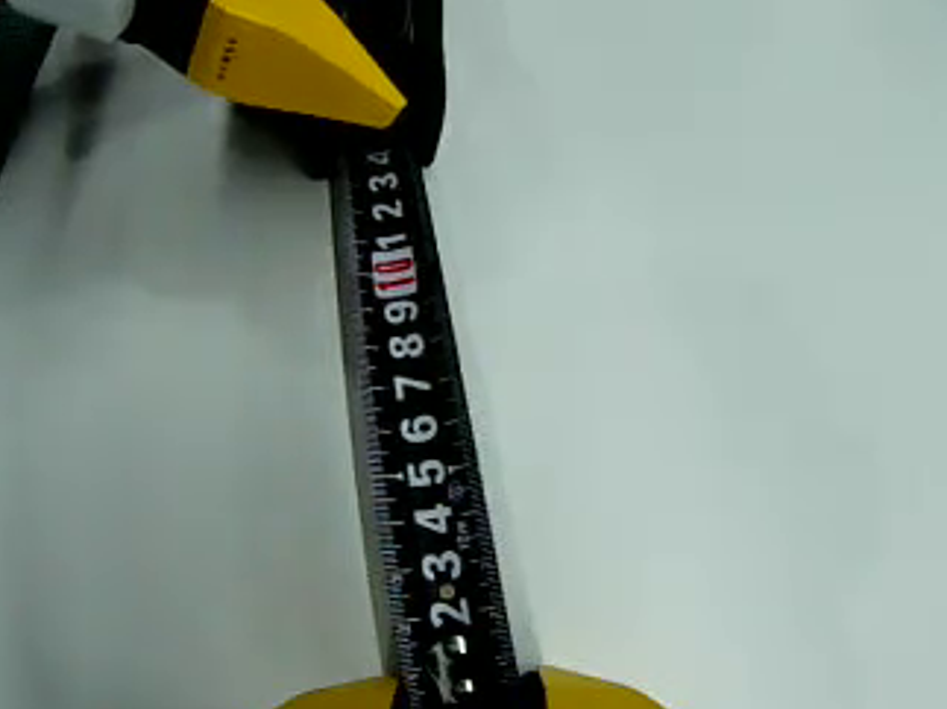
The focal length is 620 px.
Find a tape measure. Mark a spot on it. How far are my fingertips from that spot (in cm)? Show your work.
Where the fingertips would meet: at (483, 649), depth ≈ 12.5 cm
Tape measure: at (417, 464), depth ≈ 11.9 cm
Forward = object depth - fingertip depth = 11.9 - 12.5 = -0.6 cm
Right of the fingertips ≈ -1.3 cm
Down from the fingertips ≈ -4.3 cm
Straight-line distance = sqrt(forward^2 + right^2 + down^2) = sqrt((-0.6)^2 + (-1.3)^2 + (-4.3)^2) = 4.5 cm
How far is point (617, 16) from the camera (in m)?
0.205
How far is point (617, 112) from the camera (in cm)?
18.5
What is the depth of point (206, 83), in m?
0.126
